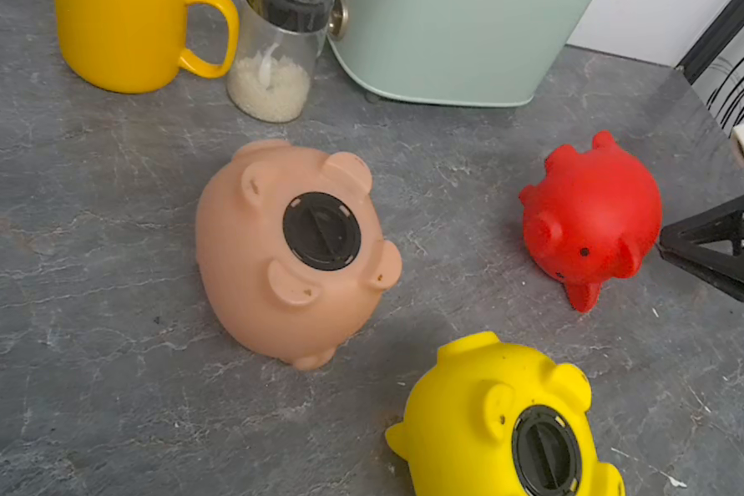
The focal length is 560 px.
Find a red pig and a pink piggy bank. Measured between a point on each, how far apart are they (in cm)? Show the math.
Red pig: pixel (592, 214), depth ≈ 43.7 cm
Pink piggy bank: pixel (296, 259), depth ≈ 28.6 cm
Difference in the image plane ≈ 19.2 cm
Depth difference = 43.7 − 28.6 = 15.1 cm
Distance = √(difference in the image plane² + depth difference²) = √(19.2² + 15.1²) = 24.4 cm
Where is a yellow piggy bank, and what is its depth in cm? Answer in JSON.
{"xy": [513, 485], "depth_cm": 26.4}
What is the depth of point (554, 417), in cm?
29.4
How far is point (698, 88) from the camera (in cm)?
92.7
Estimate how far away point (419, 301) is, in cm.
42.1
